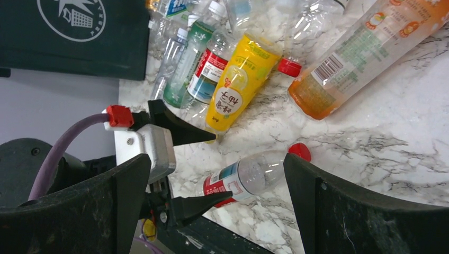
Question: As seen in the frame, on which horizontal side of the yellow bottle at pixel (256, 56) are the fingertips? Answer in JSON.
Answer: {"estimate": "left"}

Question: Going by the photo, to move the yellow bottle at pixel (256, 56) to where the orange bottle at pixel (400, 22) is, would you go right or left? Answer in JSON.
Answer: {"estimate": "right"}

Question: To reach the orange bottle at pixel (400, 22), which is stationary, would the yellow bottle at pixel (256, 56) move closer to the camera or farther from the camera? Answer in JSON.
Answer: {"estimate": "closer"}

